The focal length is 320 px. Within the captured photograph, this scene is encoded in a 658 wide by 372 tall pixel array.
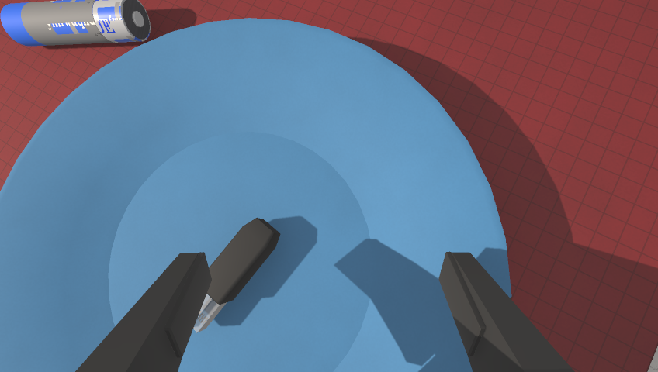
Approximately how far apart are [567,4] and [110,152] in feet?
0.730

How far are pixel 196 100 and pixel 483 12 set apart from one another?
0.465ft

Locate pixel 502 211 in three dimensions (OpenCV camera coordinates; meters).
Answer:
(0.072, 0.010, 0.134)

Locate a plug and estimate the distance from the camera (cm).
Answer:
(237, 267), 12.7 cm

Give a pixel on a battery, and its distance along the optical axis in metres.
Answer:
[76,22], 0.162 metres

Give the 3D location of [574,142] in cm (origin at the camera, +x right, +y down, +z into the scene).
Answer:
(10.3, -1.8, 13.6)

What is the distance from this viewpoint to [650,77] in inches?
5.38

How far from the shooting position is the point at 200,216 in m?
0.148

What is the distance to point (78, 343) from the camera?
13.9 centimetres

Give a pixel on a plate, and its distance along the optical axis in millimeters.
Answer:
(230, 163), 151 millimeters

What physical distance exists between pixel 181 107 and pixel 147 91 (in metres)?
0.016

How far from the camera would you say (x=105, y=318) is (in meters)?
0.144

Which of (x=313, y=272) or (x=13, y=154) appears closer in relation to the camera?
(x=313, y=272)

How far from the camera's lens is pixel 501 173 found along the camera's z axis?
0.137 meters

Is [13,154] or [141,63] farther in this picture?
[13,154]

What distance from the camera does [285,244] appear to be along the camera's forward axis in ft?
0.459

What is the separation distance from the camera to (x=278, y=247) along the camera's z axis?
0.140 m

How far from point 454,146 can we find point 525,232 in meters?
0.049

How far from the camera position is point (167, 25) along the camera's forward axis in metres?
0.177
